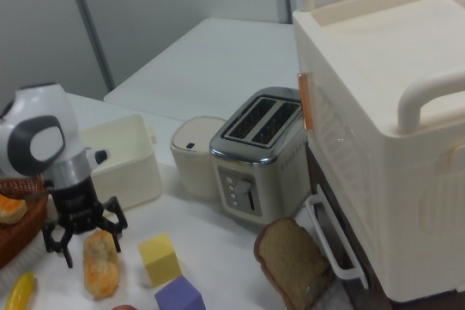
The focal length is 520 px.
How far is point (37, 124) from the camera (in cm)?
81.6
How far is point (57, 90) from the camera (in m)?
0.874
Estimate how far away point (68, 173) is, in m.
0.893
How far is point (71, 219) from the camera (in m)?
0.949
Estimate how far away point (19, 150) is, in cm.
78.4
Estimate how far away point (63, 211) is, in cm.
92.3
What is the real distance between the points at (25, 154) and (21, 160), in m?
0.010
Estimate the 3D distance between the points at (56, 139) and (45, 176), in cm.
9.8
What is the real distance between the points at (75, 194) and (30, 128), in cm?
16.8
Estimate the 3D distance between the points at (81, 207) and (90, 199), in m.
0.021
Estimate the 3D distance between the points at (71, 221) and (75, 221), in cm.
1.0
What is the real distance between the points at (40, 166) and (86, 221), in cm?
18.4
